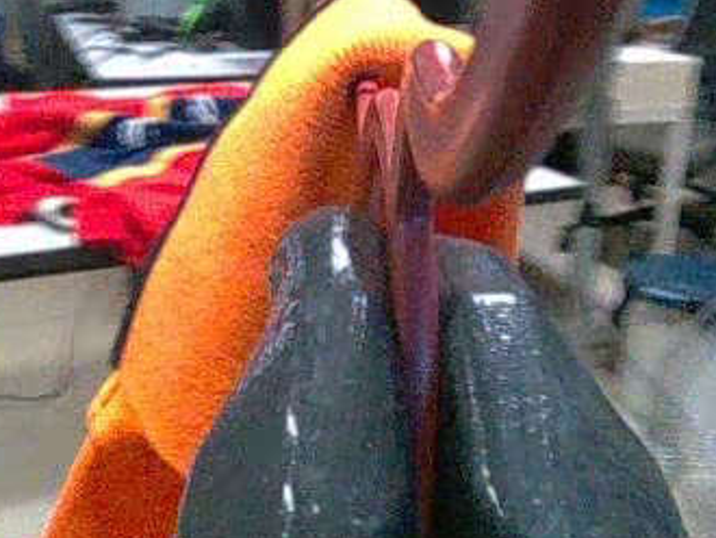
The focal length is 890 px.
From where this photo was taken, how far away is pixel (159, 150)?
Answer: Roughly 800mm.
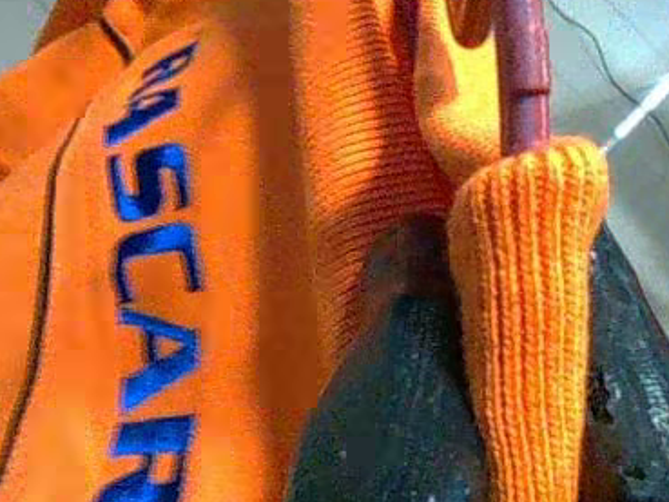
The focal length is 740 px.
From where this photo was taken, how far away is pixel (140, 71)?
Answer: Roughly 223mm.
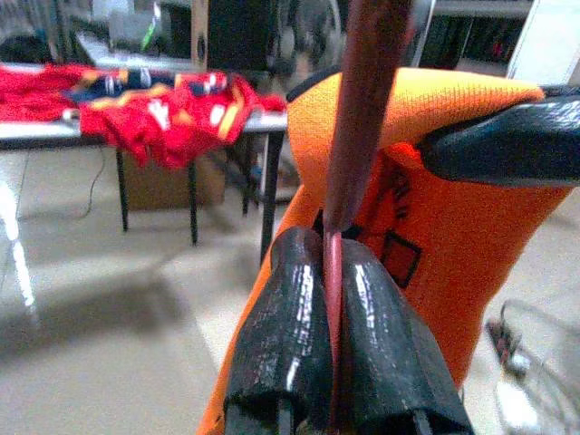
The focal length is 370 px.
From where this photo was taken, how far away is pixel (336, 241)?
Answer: Roughly 81mm.
